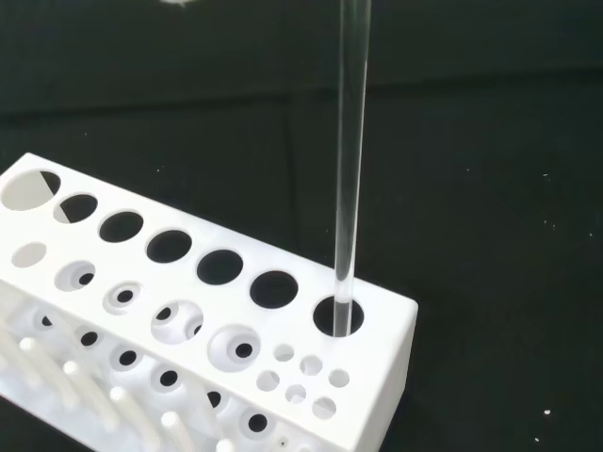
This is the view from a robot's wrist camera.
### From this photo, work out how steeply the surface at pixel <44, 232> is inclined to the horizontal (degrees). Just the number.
3

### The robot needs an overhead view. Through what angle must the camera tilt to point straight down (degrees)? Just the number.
40

